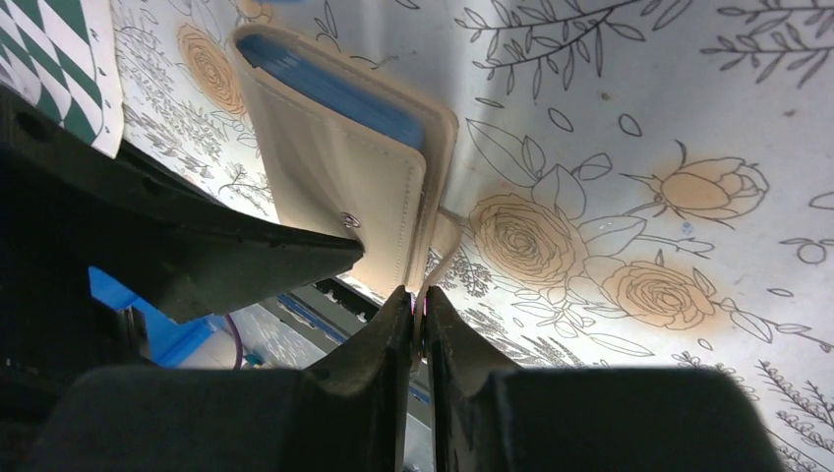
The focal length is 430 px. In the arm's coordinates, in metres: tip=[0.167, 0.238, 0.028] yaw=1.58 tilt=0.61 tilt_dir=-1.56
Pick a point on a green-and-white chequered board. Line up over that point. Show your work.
Green-and-white chequered board: pixel (44, 33)
Where the gripper would land: (453, 251)
Error right in the image ~ -0.295 m
Error up in the image ~ 0.011 m
Image right, in the arm's axes = (cos(yaw), sin(yaw)) = (cos(1.58), sin(1.58)) = (-0.009, 1.000)
Image up, in the arm's axes = (-sin(yaw), cos(yaw)) = (-1.000, -0.009)
Move = error right * image right + error up * image up = -0.295 * (-0.009, 1.000) + 0.011 * (-1.000, -0.009) = (-0.008, -0.295) m
New position = tip + move = (0.167, 0.238) + (-0.008, -0.295) = (0.159, -0.057) m
Distance to move = sqrt((-0.008)**2 + (-0.295)**2) = 0.295 m
Already lined up (within 0.02 m)? 0.295 >= 0.02, so no
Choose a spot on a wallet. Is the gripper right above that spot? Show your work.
Wallet: pixel (354, 182)
Where the gripper would land: (453, 251)
Error right in the image ~ -0.035 m
Error up in the image ~ 0.025 m
Image right, in the arm's axes = (cos(yaw), sin(yaw)) = (cos(1.58), sin(1.58)) = (-0.009, 1.000)
Image up, in the arm's axes = (-sin(yaw), cos(yaw)) = (-1.000, -0.009)
Move = error right * image right + error up * image up = -0.035 * (-0.009, 1.000) + 0.025 * (-1.000, -0.009) = (-0.025, -0.035) m
New position = tip + move = (0.167, 0.238) + (-0.025, -0.035) = (0.142, 0.203) m
Distance to move = sqrt((-0.025)**2 + (-0.035)**2) = 0.043 m
Lined up (within 0.02 m)? 0.043 >= 0.02, so no
